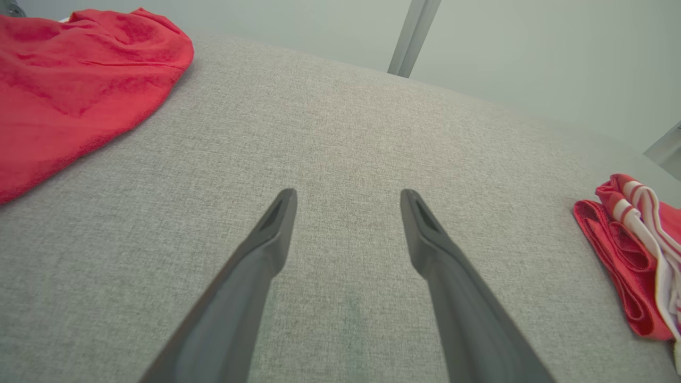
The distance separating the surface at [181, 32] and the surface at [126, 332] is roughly 28.0 centimetres.
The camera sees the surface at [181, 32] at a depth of 26.5 centimetres.
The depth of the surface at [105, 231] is 14.0 centimetres.
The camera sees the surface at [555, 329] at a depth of 16.5 centimetres.
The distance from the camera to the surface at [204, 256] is 14.6 centimetres.
